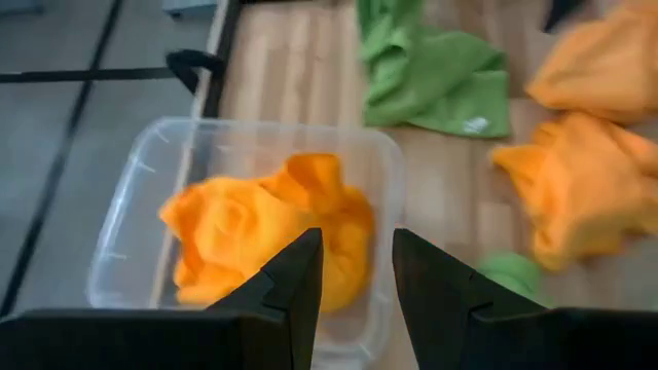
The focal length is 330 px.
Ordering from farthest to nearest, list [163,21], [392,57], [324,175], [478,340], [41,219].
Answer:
[163,21]
[41,219]
[392,57]
[324,175]
[478,340]

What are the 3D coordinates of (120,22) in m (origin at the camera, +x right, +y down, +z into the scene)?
(-1.200, -0.946, 1.875)

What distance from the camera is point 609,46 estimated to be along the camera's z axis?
41.2 cm

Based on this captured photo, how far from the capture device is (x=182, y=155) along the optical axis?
1.172ft

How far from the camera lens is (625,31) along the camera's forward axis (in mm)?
415

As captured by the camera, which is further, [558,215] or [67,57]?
[67,57]

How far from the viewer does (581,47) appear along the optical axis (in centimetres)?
41.9

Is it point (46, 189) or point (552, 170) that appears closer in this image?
point (552, 170)

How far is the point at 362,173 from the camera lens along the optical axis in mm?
406

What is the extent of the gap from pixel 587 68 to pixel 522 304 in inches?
18.59

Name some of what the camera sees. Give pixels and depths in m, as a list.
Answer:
- crumpled orange towel [257, 222]: 0.277 m

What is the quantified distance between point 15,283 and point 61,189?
1.424 ft

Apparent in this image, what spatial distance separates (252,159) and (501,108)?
32.1 centimetres

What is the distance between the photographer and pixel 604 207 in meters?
0.320

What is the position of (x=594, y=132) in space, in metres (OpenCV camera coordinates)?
(0.297, -0.063, 0.371)

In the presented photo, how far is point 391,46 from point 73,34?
7.417 feet

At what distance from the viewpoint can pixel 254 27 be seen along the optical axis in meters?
0.553

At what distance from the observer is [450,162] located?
0.424 meters
